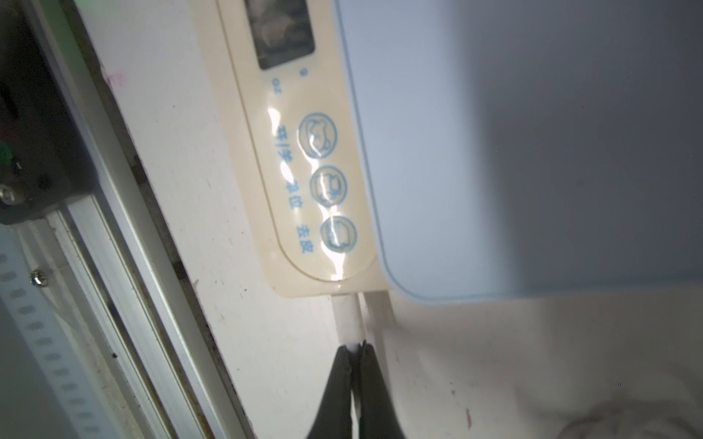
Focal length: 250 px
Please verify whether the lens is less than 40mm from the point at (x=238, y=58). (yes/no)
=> No.
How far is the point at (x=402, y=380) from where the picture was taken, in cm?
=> 11.1cm.
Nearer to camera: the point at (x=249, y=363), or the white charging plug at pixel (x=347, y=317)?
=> The white charging plug at pixel (x=347, y=317).
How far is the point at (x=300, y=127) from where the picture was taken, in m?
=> 0.074m.
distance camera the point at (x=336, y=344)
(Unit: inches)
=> 4.5in.
